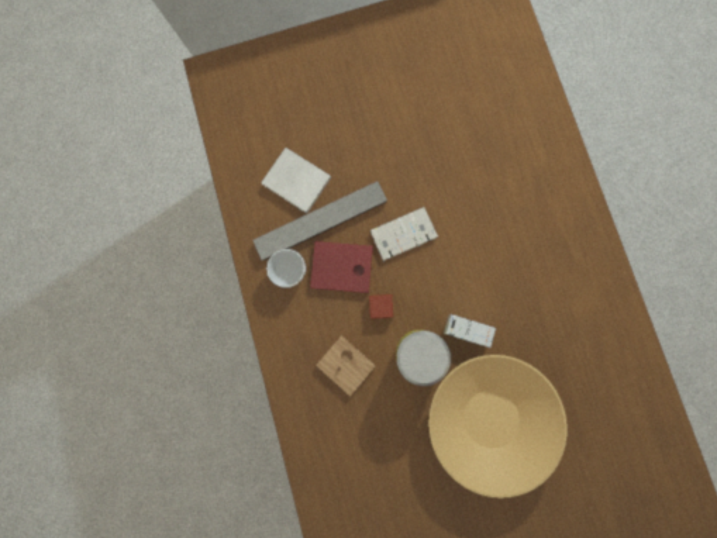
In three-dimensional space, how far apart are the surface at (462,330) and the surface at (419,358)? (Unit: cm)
10.8
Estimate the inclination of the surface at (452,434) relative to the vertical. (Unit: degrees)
49
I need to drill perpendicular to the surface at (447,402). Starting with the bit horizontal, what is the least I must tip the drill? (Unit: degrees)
47
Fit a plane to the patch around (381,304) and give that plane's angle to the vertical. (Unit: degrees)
90
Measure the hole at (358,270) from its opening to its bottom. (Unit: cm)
1.1
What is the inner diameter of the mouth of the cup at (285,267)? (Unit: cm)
5.6
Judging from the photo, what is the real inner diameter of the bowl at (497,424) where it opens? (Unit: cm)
18.9
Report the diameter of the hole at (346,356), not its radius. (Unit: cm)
1.9
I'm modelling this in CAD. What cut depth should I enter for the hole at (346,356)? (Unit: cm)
1.0
